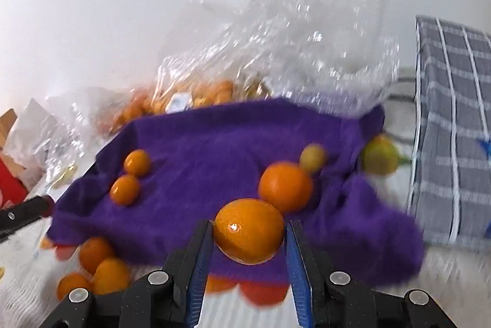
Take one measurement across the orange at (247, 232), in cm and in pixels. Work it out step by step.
Physical size: about 3.0 cm
Edge pixels: (244, 263), (252, 199)
Size in pixels = sqrt((252 - 244)^2 + (263 - 199)^2) = 64 px
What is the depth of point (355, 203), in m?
0.17
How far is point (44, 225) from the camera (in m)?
0.31
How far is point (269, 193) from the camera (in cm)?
20.8
